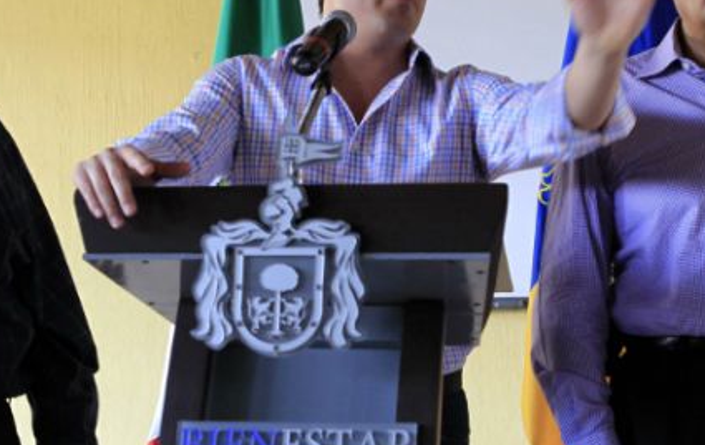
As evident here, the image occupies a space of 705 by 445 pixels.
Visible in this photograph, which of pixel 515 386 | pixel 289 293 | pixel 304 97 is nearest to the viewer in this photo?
pixel 289 293

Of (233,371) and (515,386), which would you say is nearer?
(233,371)

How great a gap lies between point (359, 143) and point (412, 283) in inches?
21.5

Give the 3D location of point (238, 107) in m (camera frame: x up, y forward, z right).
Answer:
(0.18, 2.21, -0.18)

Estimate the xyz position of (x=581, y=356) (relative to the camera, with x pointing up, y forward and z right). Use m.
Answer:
(-0.20, 2.19, 0.34)

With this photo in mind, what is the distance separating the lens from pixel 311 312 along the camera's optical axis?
1598 millimetres

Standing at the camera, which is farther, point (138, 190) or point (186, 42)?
point (186, 42)

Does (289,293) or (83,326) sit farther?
(83,326)

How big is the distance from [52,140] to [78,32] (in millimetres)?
394

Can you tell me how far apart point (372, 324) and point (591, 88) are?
0.42m

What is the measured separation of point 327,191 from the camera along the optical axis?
161 cm

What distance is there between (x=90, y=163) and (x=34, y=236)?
78cm

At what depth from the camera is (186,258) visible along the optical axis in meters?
1.63

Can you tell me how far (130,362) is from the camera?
4832mm

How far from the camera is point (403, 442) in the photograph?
160 cm

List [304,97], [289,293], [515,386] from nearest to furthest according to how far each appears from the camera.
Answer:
[289,293], [304,97], [515,386]

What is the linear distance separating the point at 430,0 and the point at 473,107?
8.68 feet

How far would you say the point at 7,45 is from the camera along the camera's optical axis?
510 centimetres

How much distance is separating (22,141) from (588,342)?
3.29 meters

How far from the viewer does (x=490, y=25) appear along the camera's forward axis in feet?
15.4

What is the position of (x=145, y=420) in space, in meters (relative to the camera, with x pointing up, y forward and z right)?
(-0.66, 4.79, -0.69)

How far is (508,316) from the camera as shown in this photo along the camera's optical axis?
4.62 m

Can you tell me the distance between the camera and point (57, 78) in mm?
5059
